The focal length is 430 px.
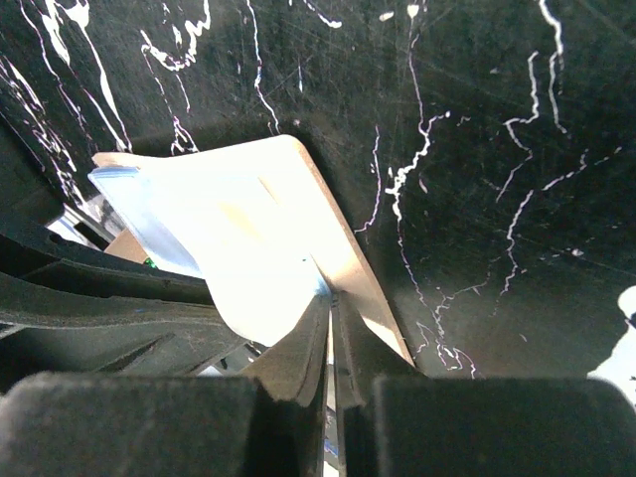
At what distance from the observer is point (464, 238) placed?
9.6 centimetres

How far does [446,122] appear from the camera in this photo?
8.0 centimetres

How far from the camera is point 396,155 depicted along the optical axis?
0.309ft

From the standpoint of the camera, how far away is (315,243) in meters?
0.130

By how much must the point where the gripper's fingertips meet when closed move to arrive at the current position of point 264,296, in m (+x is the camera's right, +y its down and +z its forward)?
(-0.024, 0.001, 0.011)

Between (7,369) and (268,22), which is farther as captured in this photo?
(7,369)

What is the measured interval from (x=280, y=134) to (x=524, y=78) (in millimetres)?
66

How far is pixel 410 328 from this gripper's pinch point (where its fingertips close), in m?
0.029

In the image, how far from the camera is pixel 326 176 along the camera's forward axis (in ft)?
0.379

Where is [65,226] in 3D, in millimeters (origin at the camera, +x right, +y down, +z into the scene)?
(-247, -12, 430)

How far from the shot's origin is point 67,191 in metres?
0.356

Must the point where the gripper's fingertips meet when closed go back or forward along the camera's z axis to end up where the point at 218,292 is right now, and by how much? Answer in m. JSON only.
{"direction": "forward", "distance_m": 0.018}

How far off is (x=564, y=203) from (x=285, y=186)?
70 mm

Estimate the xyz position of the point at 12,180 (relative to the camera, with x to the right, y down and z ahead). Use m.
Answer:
(-0.251, -0.048, 0.362)

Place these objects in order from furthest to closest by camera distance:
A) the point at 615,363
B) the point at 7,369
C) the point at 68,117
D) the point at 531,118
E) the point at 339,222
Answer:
the point at 68,117, the point at 7,369, the point at 339,222, the point at 615,363, the point at 531,118

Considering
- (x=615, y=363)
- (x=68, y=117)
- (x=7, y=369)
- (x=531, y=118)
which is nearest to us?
(x=531, y=118)

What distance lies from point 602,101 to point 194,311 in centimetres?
14.9

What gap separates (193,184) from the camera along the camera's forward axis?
5.57 inches

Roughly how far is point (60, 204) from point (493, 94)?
1.392 ft

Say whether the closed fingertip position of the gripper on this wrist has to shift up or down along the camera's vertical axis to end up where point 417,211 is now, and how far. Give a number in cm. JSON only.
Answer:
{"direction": "up", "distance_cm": 2.7}

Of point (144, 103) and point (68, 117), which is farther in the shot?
point (68, 117)

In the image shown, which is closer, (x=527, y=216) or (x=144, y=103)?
(x=527, y=216)

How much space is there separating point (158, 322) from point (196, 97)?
81mm

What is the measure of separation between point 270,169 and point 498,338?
0.249ft

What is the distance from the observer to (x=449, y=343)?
0.421 ft

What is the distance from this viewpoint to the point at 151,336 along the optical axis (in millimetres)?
165

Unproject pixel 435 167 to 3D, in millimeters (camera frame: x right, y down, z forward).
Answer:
(25, -15, 89)
